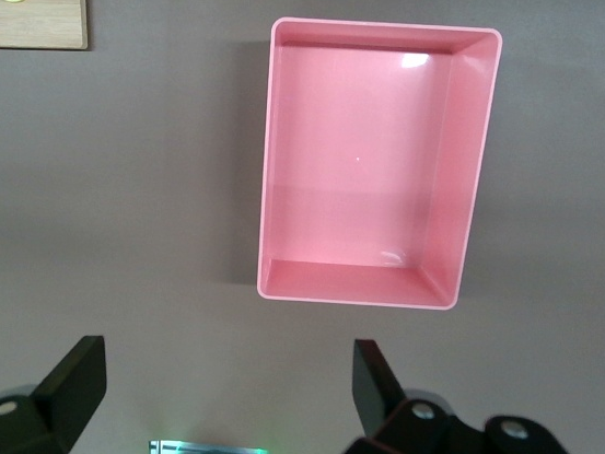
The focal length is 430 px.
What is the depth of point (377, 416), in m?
0.118
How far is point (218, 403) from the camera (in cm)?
66.5
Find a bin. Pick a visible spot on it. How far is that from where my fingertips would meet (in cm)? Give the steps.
Where the fingertips would meet: at (233, 347), depth ≈ 16.4 cm
Bin: at (379, 175), depth ≈ 57.3 cm
Ahead = object depth - fingertip depth = 57.3 - 16.4 = 40.9 cm
Right of the fingertips ≈ 17.1 cm
Down from the fingertips ≈ -8.4 cm
Total distance = sqrt(ahead^2 + right^2 + down^2) = sqrt(40.9^2 + 17.1^2 + (-8.4)^2) = 45.1 cm
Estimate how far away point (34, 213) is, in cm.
60.4
